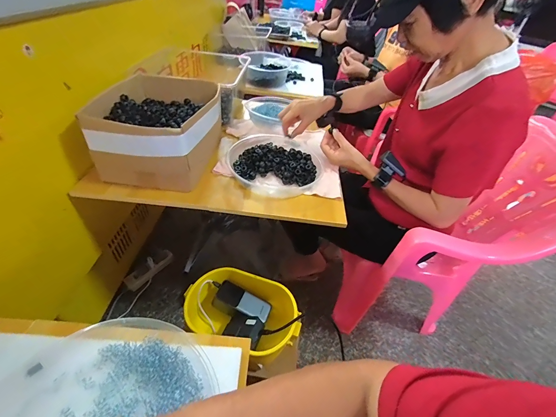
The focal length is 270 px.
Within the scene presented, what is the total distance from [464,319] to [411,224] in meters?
0.753

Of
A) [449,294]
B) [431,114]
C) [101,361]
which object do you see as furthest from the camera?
[449,294]

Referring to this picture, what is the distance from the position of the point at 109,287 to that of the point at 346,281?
79.1 cm

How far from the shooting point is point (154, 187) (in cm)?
62.6

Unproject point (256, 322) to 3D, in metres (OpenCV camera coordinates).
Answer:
(-0.047, 0.248, 0.598)

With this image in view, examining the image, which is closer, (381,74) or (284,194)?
(284,194)

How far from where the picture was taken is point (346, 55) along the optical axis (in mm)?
1382

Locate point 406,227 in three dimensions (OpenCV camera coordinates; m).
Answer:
(0.348, 0.050, 0.742)

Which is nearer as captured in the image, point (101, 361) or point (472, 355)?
point (101, 361)

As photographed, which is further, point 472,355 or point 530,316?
point 530,316

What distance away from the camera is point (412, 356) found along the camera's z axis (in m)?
0.992

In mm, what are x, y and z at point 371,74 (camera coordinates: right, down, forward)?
(448, -638, 1309)

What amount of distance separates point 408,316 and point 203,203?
970mm

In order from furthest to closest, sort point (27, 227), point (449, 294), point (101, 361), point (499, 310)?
1. point (499, 310)
2. point (449, 294)
3. point (27, 227)
4. point (101, 361)

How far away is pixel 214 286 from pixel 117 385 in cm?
32.5

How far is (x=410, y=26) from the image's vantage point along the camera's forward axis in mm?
536

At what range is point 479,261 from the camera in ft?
2.197

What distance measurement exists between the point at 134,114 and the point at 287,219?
44.0 cm

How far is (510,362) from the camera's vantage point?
1097mm

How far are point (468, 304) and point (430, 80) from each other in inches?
41.63

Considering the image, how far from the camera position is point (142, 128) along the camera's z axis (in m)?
0.523

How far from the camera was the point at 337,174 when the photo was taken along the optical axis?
72.3 centimetres

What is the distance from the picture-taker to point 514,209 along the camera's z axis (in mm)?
849
